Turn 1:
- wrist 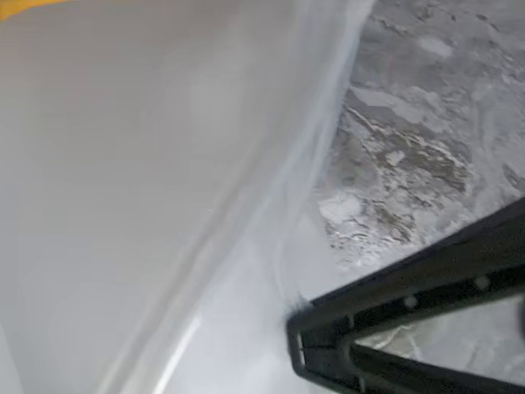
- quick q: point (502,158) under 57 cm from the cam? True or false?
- True
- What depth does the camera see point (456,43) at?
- 44 cm
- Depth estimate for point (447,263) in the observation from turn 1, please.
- 14 cm
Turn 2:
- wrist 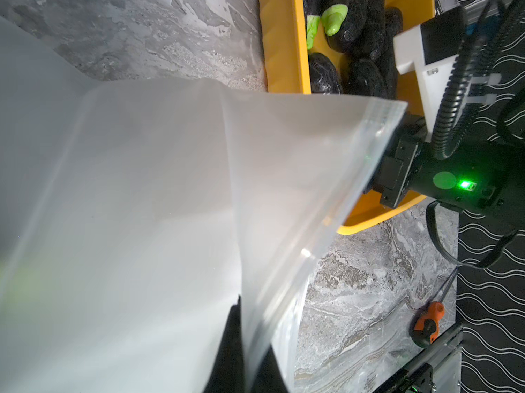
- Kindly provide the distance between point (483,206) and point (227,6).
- 27 cm
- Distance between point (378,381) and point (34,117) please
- 55 cm
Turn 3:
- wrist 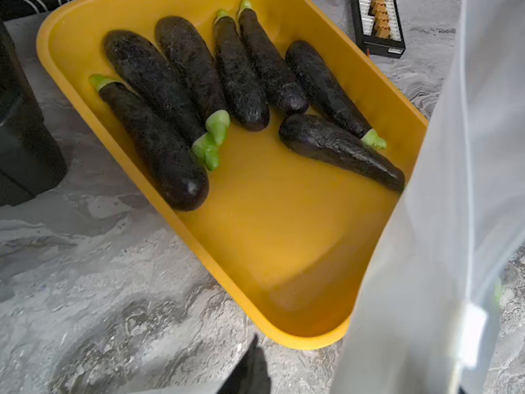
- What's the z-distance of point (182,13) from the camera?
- 39 cm
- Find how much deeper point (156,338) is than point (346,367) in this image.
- 21 cm
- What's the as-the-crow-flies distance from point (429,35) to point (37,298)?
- 54 cm
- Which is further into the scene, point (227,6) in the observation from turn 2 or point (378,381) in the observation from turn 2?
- Point (378,381) in the observation from turn 2
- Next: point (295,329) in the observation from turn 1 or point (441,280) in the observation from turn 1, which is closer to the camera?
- Point (441,280) in the observation from turn 1
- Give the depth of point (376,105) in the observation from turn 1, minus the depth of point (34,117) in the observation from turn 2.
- 23 cm
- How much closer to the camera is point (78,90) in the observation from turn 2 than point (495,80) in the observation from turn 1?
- 31 cm
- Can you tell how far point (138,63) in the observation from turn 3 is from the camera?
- 34 cm
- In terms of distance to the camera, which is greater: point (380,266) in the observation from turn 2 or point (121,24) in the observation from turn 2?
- Point (380,266) in the observation from turn 2
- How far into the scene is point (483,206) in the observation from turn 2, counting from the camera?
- 19 cm
